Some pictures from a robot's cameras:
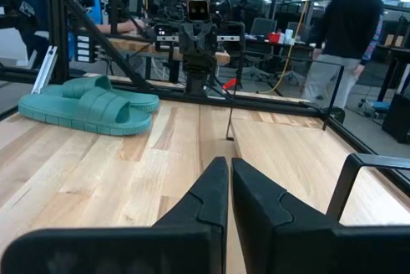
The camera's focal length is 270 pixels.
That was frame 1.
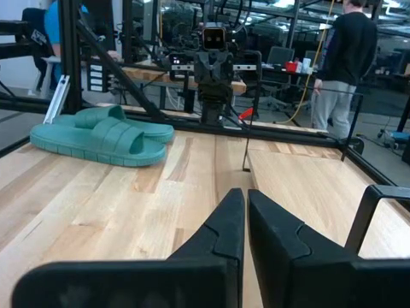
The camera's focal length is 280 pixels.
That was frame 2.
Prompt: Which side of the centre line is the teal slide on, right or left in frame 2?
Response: left

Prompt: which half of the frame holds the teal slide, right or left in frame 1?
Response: left

